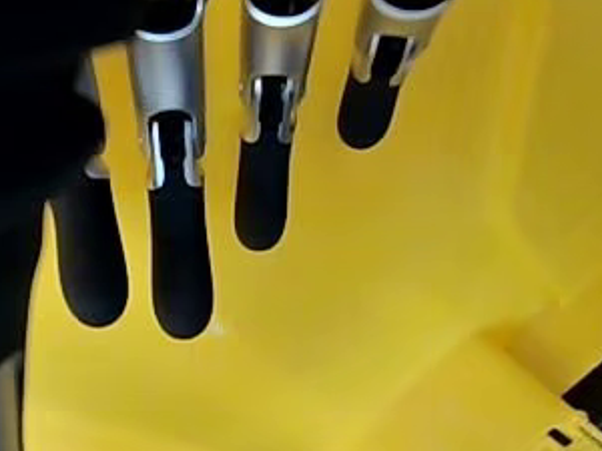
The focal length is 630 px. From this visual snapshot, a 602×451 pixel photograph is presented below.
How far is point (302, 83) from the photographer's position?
14.3cm

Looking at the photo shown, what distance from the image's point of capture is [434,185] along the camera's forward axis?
217 mm

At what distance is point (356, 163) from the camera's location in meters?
0.197

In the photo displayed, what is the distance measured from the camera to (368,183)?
0.664 feet

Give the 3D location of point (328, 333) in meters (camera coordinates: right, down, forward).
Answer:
(0.010, 0.039, 0.229)

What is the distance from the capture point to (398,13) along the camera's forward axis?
0.128m

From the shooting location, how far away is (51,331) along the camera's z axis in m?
0.161

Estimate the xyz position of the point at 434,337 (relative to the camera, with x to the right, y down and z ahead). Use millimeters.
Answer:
(49, 43, 256)

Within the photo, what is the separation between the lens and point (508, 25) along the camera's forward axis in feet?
0.649

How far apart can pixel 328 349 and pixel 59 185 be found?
187mm

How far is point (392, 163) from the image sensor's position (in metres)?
0.204

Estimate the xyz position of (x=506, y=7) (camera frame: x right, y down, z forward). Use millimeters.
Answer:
(53, -58, 194)

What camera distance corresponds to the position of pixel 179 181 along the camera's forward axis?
0.141 m
